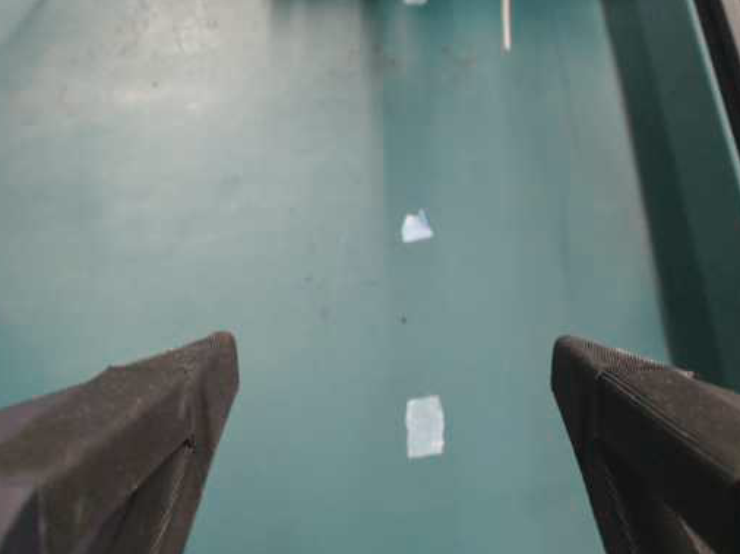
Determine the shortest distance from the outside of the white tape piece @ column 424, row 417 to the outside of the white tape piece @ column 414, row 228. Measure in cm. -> 6
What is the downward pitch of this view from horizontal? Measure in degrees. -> 52
